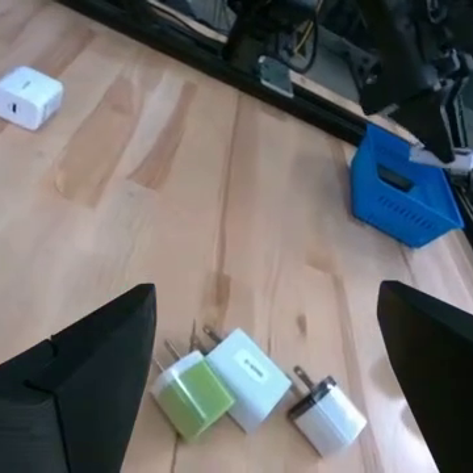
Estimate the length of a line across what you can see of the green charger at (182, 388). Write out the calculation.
Physical size ≈ 3.2 cm
Edges: (159, 405), (210, 368)
Size in pixels = √((210 − 159)² + (405 − 368)²) = 63 px
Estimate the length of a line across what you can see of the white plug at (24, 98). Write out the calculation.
Physical size ≈ 4.8 cm
Edges: (13, 123), (37, 71)
Size in pixels = √((37 − 13)² + (123 − 71)²) = 57 px
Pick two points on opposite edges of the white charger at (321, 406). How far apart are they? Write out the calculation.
Physical size ≈ 3.4 cm
Edges: (297, 427), (341, 390)
Size in pixels = √((341 − 297)² + (427 − 390)²) = 57 px
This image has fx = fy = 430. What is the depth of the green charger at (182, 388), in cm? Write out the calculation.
Distance from the camera = focal length × physical size ÷ size in pixels = 430 × 3.2 ÷ 63 = 21.8 cm
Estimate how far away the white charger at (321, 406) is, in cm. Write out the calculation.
Distance from the camera = focal length × physical size ÷ size in pixels = 430 × 3.4 ÷ 57 = 25.6 cm
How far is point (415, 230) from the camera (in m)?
0.468
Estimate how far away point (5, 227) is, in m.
0.267
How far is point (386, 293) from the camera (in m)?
0.103
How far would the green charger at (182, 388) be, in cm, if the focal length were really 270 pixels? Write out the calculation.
Distance from the camera = focal length × physical size ÷ size in pixels = 270 × 3.2 ÷ 63 = 13.7 cm
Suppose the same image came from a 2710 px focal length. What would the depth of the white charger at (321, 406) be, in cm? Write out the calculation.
Distance from the camera = focal length × physical size ÷ size in pixels = 2710 × 3.4 ÷ 57 = 161.6 cm
